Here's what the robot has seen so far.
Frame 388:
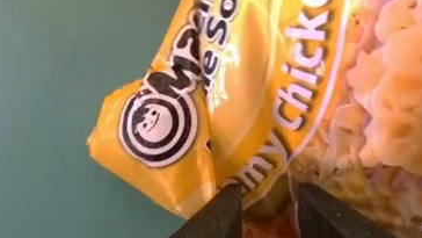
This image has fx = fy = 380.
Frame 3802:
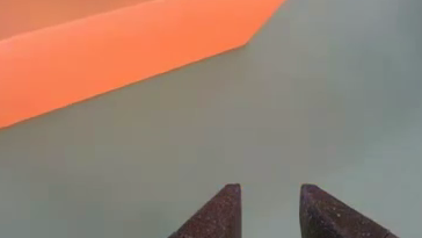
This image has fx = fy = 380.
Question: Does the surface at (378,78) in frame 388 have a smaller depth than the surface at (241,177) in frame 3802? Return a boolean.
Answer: True

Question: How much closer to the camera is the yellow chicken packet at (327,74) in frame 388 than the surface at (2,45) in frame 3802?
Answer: 1.1 inches.

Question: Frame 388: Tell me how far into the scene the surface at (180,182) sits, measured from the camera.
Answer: 4.0 inches.

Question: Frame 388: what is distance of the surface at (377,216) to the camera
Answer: 3.5 inches.

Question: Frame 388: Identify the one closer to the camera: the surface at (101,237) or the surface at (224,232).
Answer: The surface at (224,232).

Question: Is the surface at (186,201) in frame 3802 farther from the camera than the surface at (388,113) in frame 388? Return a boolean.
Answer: True

